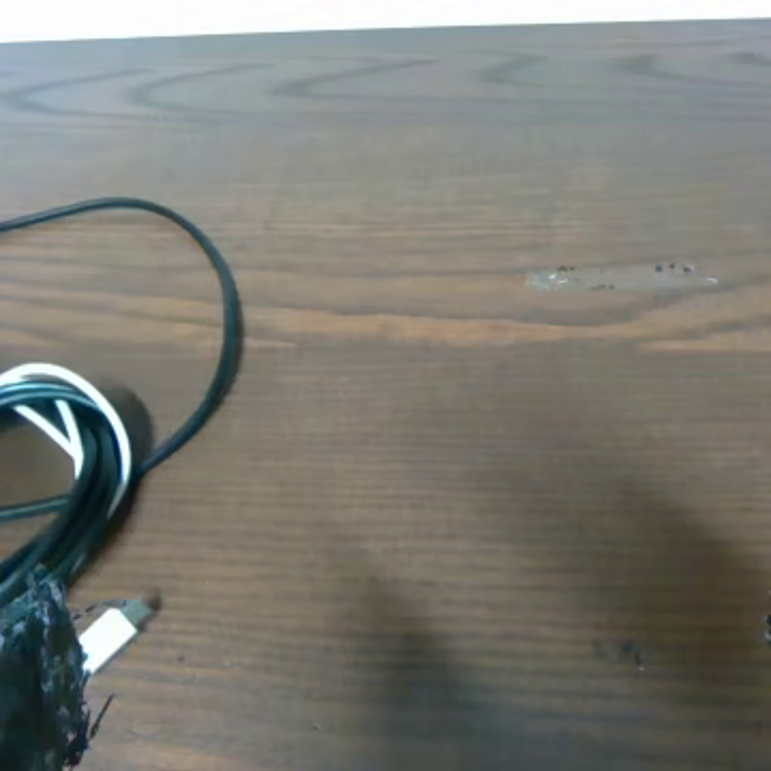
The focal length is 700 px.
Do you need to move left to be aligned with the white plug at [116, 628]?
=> yes
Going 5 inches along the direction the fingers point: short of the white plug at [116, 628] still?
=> no
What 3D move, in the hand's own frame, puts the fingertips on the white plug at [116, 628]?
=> left by 3.4 inches, down by 3.2 inches, forward by 3.3 inches
